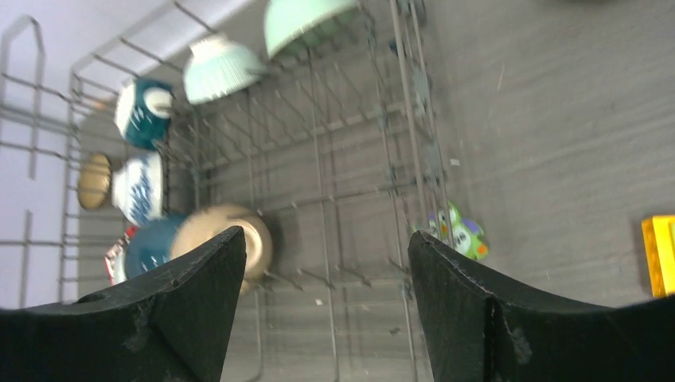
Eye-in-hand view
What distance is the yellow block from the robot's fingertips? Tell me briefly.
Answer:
Around 280 millimetres, I'd say.
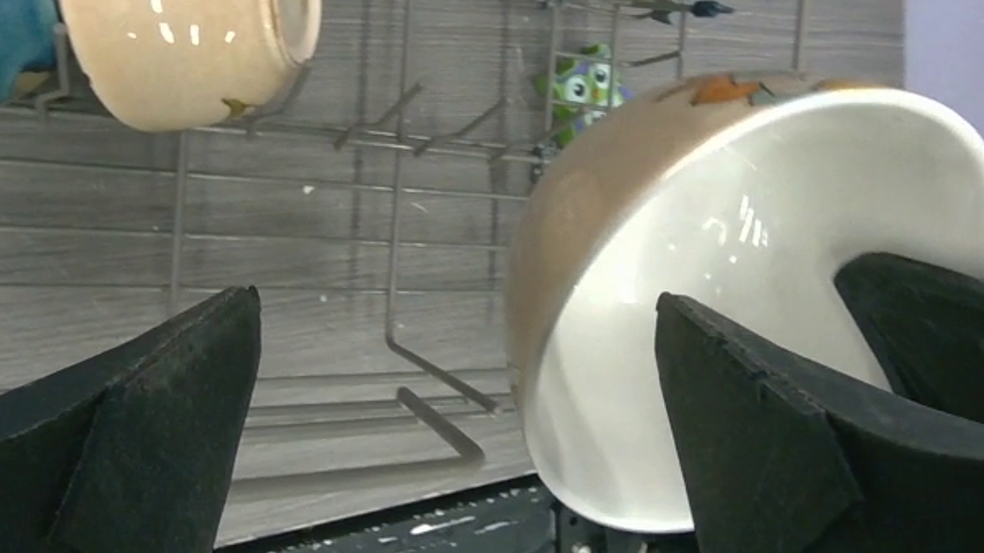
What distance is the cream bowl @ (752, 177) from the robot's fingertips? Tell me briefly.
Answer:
Around 88 millimetres, I'd say.
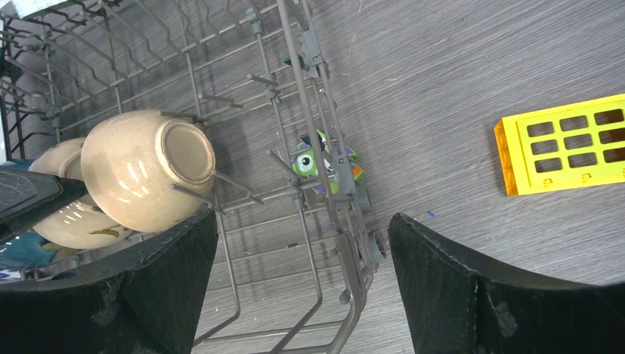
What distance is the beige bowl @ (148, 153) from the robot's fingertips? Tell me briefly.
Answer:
Around 172 millimetres, I'd say.
